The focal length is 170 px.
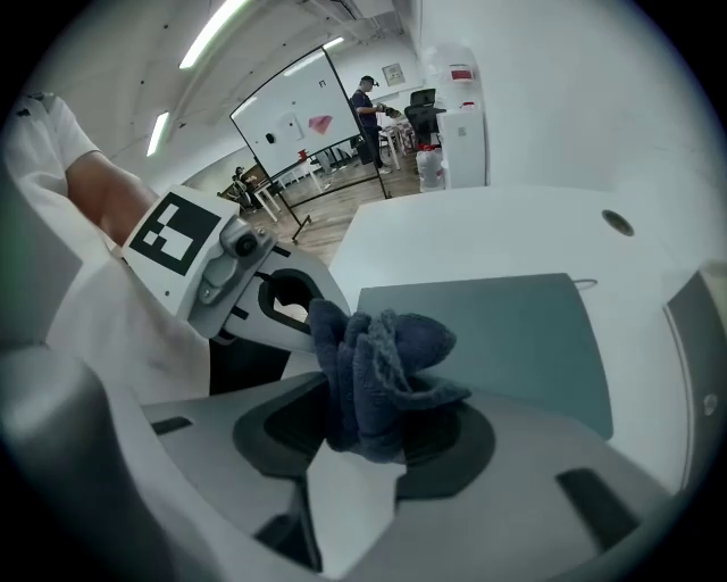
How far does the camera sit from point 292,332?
4.71 inches

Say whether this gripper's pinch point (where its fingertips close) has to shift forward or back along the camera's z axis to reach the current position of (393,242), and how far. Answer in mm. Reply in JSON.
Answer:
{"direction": "forward", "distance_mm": 127}

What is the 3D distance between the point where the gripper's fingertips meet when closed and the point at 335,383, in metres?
0.020

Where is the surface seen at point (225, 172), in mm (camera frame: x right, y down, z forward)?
(-4063, -3396, 3593)

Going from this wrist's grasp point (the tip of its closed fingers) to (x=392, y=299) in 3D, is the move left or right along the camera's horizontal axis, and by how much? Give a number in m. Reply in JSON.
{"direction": "right", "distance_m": 0.035}

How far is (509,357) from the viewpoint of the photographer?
0.322 ft

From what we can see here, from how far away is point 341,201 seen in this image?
7.732ft

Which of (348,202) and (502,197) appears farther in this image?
(348,202)

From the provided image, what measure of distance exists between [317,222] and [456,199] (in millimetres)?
2237

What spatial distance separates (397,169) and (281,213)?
240.6 cm

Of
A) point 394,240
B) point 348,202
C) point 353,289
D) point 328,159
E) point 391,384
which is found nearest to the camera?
point 391,384

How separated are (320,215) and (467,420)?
2590mm

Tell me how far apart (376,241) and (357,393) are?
0.212 meters

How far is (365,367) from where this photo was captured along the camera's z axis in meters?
0.076

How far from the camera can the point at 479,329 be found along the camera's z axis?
0.393ft

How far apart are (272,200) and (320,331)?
168.24 inches

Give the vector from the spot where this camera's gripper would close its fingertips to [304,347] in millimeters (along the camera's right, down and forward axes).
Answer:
(-37, -9, 12)

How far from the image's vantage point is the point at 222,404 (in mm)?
49

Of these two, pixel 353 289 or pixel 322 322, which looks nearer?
pixel 322 322

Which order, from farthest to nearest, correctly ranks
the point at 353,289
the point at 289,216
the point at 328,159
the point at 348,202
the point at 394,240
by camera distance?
the point at 328,159 → the point at 289,216 → the point at 348,202 → the point at 394,240 → the point at 353,289

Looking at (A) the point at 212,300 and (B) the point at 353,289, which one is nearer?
(A) the point at 212,300

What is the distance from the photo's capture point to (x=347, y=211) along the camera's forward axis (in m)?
2.072

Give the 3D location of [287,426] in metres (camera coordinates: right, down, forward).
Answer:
(-0.035, 0.064, 0.062)

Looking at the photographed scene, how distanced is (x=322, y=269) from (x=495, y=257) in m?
0.186

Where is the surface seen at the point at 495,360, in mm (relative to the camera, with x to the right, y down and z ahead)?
(96, 53, 101)

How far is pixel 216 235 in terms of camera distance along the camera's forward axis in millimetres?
92

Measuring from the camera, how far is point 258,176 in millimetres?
3442
